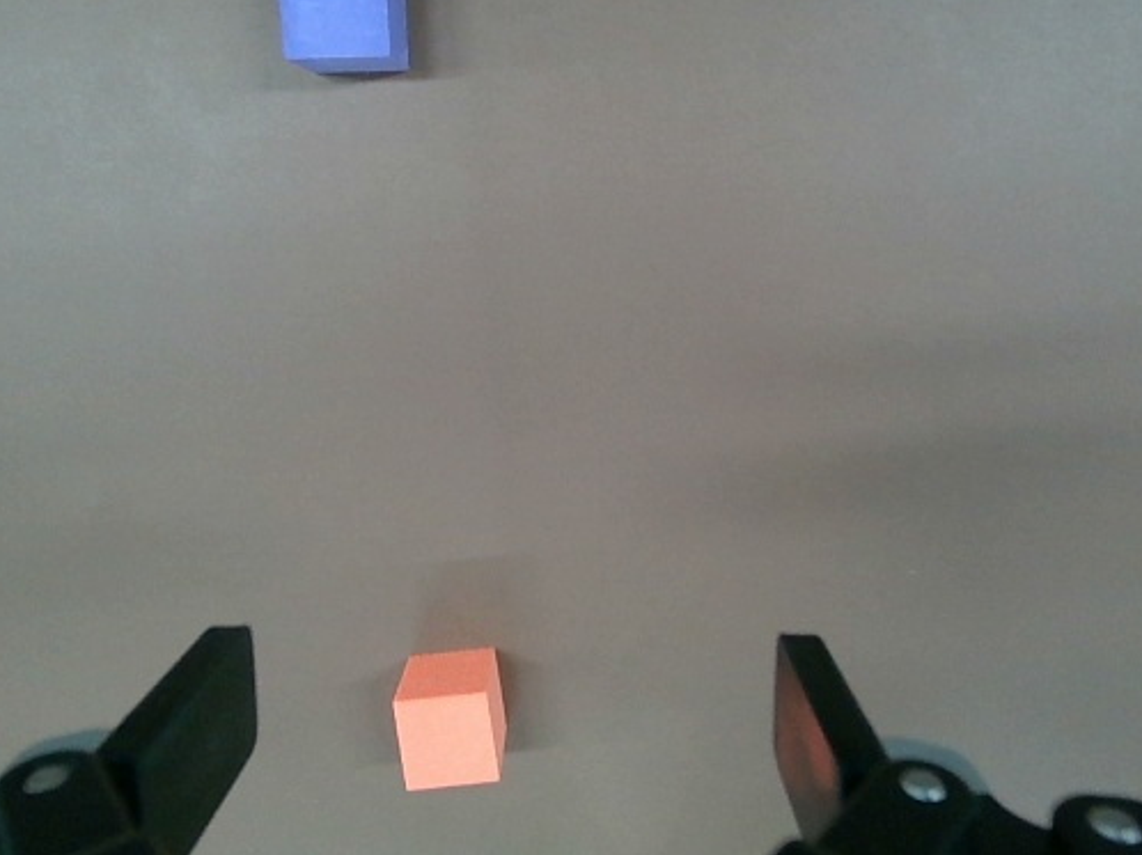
narrower than 50 millimetres, the orange block near (450, 700)? -> no
Depth estimate for the orange block near (450, 700), please. -> The depth at the orange block near (450, 700) is 562 millimetres.
